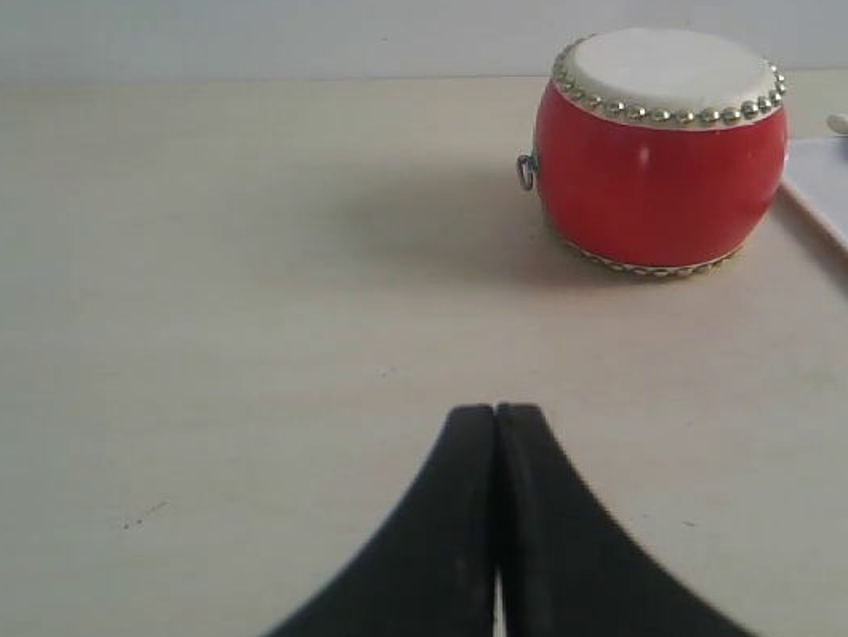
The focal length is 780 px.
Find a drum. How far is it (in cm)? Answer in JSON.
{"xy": [655, 167], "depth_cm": 38.7}
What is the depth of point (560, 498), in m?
0.087
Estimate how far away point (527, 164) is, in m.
0.448
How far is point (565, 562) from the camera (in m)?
0.075
